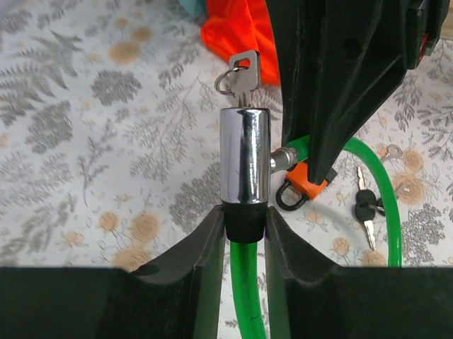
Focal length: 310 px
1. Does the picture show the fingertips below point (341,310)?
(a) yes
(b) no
(b) no
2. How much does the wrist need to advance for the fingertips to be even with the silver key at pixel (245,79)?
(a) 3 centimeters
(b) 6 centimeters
(a) 3 centimeters
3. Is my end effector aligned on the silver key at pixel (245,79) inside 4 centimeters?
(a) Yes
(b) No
(b) No
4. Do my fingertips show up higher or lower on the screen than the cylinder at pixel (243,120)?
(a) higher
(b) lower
(b) lower
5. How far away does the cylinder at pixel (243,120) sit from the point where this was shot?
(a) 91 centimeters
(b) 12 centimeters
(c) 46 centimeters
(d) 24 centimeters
(b) 12 centimeters
